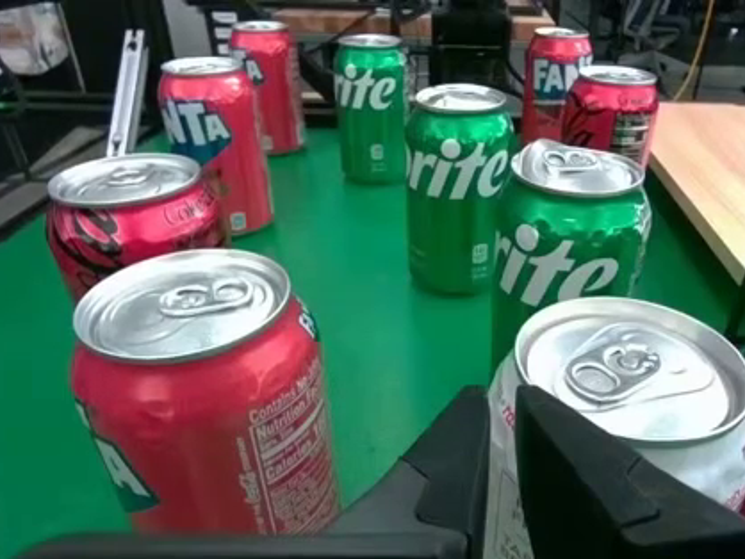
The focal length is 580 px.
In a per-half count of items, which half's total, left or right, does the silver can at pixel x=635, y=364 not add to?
Left.

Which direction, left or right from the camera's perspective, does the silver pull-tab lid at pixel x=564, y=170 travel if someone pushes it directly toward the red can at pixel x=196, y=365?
Left.

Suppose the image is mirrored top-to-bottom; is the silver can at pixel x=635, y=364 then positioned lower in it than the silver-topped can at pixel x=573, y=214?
No.

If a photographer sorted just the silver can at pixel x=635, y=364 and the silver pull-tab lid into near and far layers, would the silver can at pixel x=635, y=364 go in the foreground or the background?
The foreground.

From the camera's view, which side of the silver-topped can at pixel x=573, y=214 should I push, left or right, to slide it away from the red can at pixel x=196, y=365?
Left.

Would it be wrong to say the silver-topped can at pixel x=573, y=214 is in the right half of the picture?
No.

